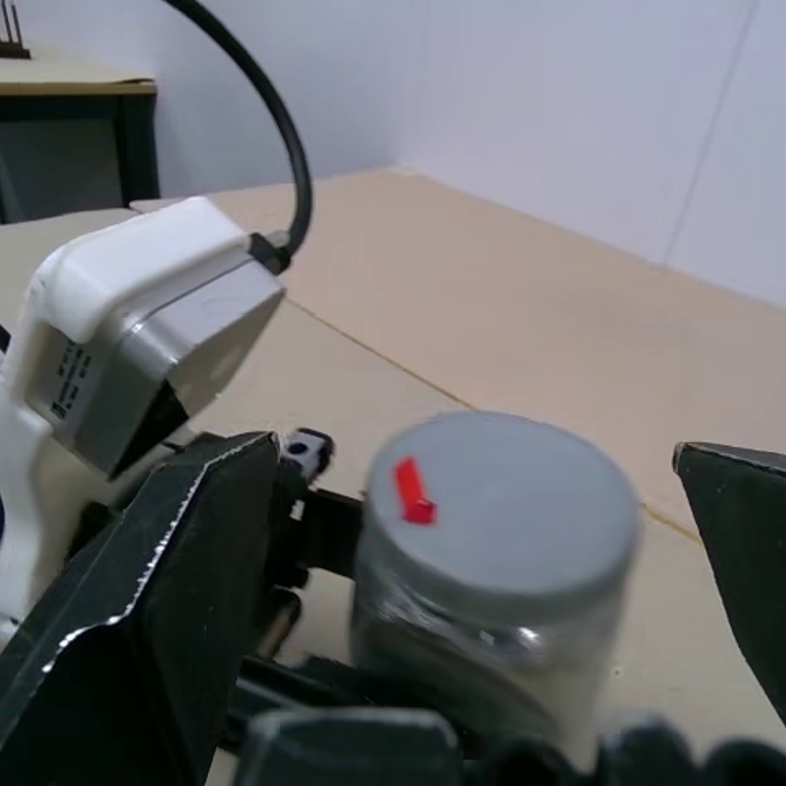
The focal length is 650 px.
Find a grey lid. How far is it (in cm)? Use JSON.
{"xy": [493, 555], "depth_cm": 13.0}
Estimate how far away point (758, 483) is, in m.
0.08
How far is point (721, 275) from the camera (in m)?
0.65
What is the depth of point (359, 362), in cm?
41.9
